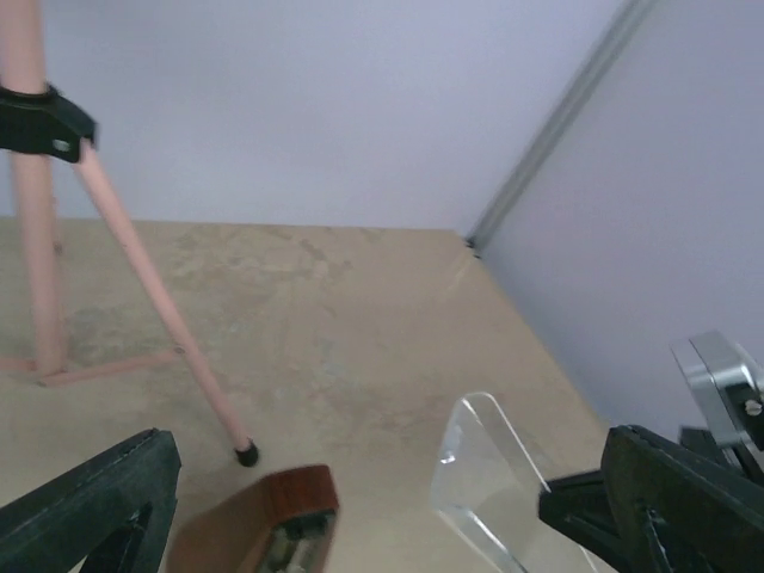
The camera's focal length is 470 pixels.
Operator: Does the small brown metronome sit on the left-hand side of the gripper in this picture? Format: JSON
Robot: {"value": true}
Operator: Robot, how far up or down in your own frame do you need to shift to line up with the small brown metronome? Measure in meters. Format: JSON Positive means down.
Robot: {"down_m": 0.129}
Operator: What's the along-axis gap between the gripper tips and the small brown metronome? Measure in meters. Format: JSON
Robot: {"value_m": 0.080}
